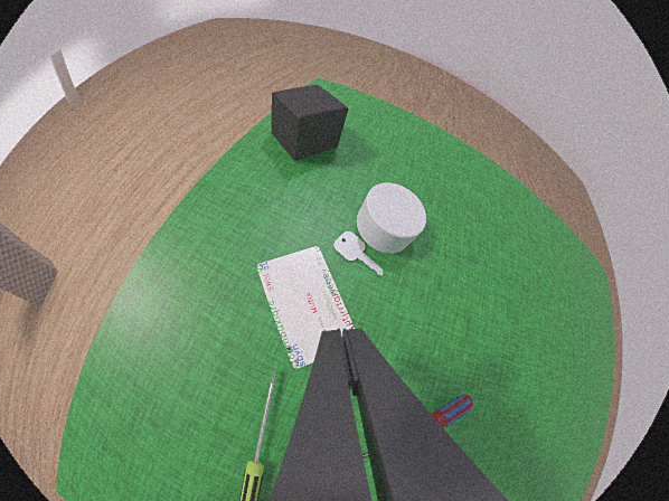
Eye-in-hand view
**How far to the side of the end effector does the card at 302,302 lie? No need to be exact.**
Compared with the fingertips, the card at 302,302 sits off to the side by 2cm to the left.

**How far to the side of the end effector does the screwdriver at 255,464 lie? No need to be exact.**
Compared with the fingertips, the screwdriver at 255,464 sits off to the side by 5cm to the left.

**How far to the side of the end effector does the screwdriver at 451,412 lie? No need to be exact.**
Compared with the fingertips, the screwdriver at 451,412 sits off to the side by 9cm to the right.

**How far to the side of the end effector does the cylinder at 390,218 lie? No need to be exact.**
Compared with the fingertips, the cylinder at 390,218 sits off to the side by 5cm to the right.

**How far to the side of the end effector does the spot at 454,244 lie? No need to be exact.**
Compared with the fingertips, the spot at 454,244 sits off to the side by 14cm to the right.

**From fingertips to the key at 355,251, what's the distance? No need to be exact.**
The key at 355,251 is located 11cm from the end effector's fingertips.

